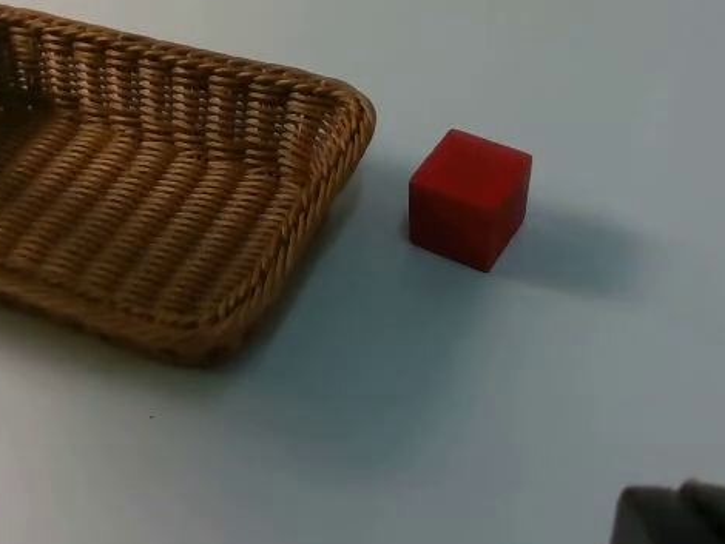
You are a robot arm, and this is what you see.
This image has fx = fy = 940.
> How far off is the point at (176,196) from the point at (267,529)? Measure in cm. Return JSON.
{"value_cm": 22.6}
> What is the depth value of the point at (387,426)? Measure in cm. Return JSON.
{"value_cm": 45.2}
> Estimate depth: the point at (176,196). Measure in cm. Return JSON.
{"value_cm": 55.9}
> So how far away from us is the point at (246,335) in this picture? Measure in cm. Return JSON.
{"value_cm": 49.1}
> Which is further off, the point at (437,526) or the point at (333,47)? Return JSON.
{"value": "point at (333,47)"}
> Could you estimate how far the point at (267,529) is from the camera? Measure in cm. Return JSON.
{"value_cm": 41.6}
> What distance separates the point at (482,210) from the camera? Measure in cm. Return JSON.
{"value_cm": 48.1}
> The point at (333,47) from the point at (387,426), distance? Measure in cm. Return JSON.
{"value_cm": 32.0}
